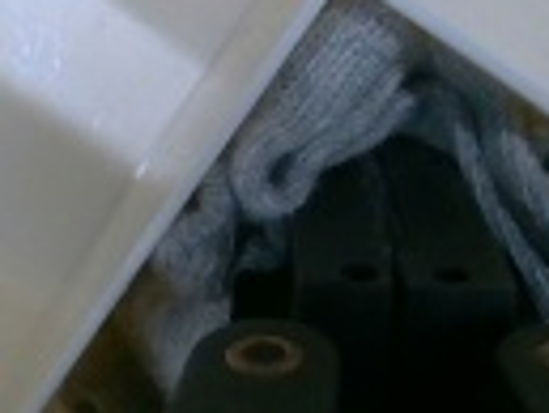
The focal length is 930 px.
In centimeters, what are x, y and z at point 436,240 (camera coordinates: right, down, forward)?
(1.4, 0.3, 8.3)

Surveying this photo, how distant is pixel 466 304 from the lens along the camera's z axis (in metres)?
0.08

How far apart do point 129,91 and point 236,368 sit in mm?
63

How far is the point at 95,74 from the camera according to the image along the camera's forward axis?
4.81 inches

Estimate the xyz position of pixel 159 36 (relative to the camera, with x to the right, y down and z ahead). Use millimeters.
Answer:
(-15, -22, 121)

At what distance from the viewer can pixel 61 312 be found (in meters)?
0.12

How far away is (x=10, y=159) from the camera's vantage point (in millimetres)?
125

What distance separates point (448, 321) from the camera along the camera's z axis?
77 millimetres

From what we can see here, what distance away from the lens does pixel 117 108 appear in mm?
124

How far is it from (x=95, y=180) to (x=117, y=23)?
0.071 ft

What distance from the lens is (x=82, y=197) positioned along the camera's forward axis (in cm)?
12.7

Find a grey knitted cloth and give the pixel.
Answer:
(325, 104)

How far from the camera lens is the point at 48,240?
129mm
